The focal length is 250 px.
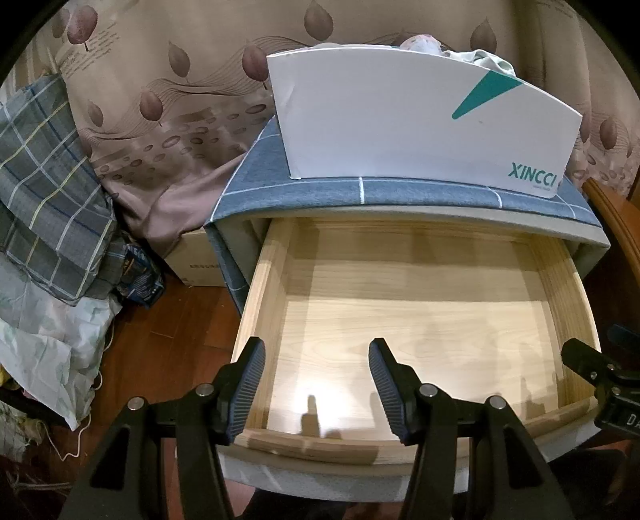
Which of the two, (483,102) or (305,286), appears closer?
(483,102)

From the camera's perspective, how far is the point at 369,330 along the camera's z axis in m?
0.266

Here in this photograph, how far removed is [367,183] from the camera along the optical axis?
0.188m

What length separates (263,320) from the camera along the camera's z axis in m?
0.223

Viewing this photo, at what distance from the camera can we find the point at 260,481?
0.342 feet

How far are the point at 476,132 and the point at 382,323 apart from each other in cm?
21.9

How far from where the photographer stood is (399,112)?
147 mm

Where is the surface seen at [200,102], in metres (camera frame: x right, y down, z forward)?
(-0.245, -0.367, 0.383)

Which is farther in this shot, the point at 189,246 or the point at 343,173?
the point at 189,246

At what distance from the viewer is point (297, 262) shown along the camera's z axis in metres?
0.331

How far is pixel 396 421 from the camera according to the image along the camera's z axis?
2.78 inches

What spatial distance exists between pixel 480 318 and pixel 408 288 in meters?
0.104

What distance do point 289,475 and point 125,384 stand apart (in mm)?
771

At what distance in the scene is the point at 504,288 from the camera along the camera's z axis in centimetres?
27.0

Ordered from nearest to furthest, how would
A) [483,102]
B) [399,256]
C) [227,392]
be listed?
[227,392] < [483,102] < [399,256]

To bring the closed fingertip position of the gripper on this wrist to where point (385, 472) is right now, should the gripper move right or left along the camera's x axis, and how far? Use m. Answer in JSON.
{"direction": "right", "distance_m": 0.041}

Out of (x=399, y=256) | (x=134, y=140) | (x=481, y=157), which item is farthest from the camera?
(x=134, y=140)

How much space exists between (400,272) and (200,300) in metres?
0.615

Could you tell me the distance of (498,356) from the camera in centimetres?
22.3

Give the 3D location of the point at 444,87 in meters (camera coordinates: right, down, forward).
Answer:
(0.093, -0.136, 0.121)

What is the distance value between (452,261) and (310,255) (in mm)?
200

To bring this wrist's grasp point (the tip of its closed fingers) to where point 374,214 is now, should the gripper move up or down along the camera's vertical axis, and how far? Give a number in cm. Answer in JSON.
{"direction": "up", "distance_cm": 8.2}

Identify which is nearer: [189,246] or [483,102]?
[483,102]

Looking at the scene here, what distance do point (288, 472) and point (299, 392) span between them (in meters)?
0.128

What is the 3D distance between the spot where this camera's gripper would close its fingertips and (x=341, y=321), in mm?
150

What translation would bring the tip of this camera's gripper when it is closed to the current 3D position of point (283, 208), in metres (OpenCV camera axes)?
(-0.026, -0.088, 0.058)

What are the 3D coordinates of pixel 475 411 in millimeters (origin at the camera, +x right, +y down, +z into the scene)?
(56, 47, 63)
